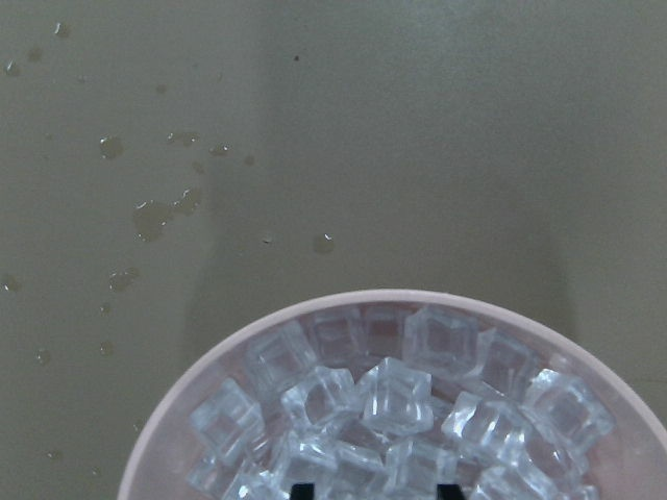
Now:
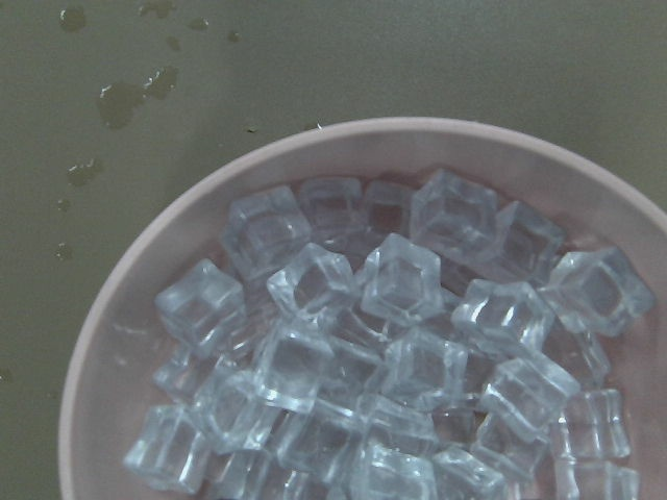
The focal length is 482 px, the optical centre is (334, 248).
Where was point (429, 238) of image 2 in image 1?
[420, 361]
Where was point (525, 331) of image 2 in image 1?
[507, 440]
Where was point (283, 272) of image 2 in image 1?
[295, 389]
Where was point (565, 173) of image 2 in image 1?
[526, 326]
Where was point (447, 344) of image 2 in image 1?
[439, 449]
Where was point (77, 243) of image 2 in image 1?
[117, 340]
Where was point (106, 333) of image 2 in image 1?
[148, 455]
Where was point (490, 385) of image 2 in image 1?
[479, 486]
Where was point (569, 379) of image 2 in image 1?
[548, 482]
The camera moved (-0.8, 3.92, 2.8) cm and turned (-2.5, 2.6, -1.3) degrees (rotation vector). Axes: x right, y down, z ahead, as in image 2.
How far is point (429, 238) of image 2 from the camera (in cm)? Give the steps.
In image 1: (420, 361)
Lens distortion: small
Without the rotation = (420, 361) rotated by (2.5, -2.6, 1.3) degrees = (395, 340)
Parallax in y = 340 - 238 = 102 px
Pixels from centre = 340 - 248 = 92 px
Depth = (focal length * move down - pixels from centre * move ahead) / parallax = (482 * 3.92 - 92 * 2.8) / 102 = (1889.44 - 257.6) / 102 = 1631.84 / 102 = 16.0 cm
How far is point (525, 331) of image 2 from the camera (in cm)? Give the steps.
In image 1: (507, 440)
Lens distortion: small
Without the rotation = (507, 440) rotated by (2.5, -2.6, 1.3) degrees = (476, 417)
Parallax in y = 417 - 331 = 86 px
Pixels from centre = 417 - 248 = 169 px
Depth = (focal length * move down - pixels from centre * move ahead) / parallax = (482 * 3.92 - 169 * 2.8) / 86 = (1889.44 - 473.2) / 86 = 1416.24 / 86 = 16.5 cm
